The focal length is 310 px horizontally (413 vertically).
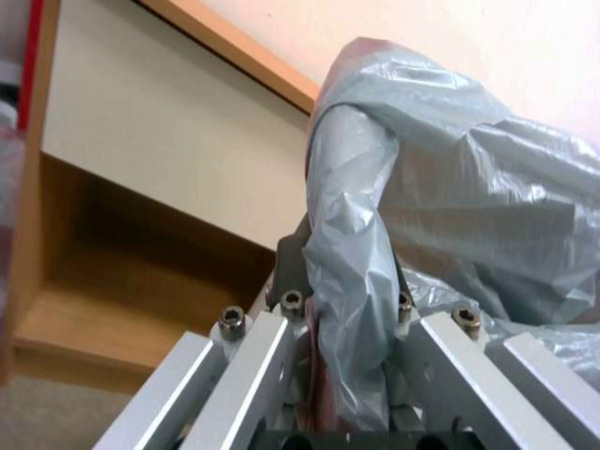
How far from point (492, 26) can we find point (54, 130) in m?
0.890

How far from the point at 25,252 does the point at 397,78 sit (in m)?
0.435

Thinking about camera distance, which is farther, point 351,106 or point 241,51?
point 241,51

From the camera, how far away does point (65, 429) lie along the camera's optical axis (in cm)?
40.0

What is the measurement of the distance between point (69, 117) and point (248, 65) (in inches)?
7.44

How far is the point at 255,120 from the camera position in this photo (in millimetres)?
355

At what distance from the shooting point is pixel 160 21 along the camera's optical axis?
294mm

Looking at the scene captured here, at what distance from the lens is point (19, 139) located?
0.487 meters

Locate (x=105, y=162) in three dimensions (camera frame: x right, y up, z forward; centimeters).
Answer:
(-21.5, 5.2, 33.4)

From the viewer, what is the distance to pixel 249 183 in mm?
384

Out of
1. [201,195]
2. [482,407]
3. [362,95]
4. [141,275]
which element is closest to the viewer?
[482,407]

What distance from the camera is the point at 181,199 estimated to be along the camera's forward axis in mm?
372

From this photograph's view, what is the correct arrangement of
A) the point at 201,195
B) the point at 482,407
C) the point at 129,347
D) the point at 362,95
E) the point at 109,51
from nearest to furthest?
1. the point at 482,407
2. the point at 362,95
3. the point at 109,51
4. the point at 201,195
5. the point at 129,347

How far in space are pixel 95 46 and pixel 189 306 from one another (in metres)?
0.371

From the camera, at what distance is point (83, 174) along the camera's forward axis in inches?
19.15

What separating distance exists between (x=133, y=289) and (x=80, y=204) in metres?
0.139

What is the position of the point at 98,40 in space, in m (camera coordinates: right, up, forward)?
(-0.195, 0.134, 0.290)

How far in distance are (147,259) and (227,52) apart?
40.9 centimetres

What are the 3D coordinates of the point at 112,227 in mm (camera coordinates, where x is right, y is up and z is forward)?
(-372, -4, 599)

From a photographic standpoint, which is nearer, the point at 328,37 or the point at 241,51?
the point at 241,51

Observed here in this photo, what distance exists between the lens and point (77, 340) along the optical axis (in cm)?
41.8

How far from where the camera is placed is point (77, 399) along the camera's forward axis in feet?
1.406

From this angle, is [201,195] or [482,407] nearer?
[482,407]
